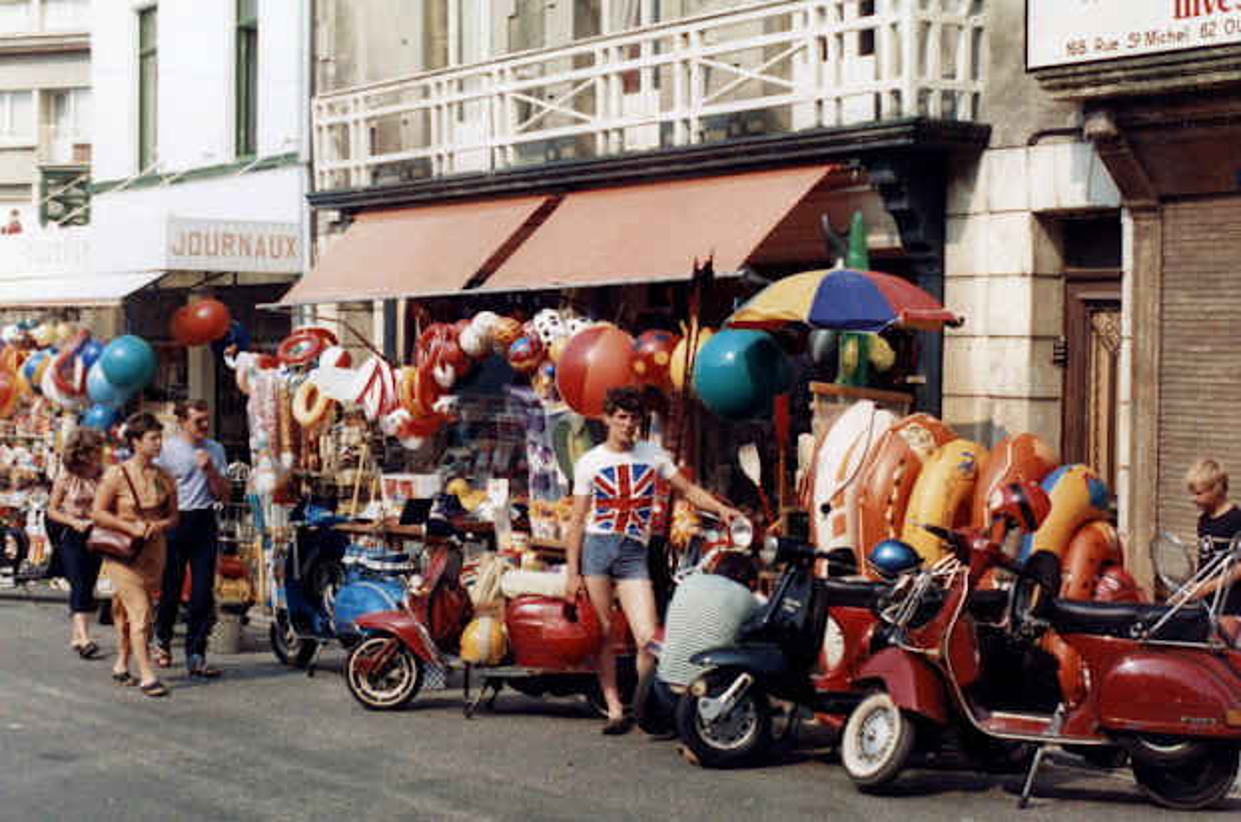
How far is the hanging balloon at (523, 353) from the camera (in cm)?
1531.2
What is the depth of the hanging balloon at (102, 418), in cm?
2017.2
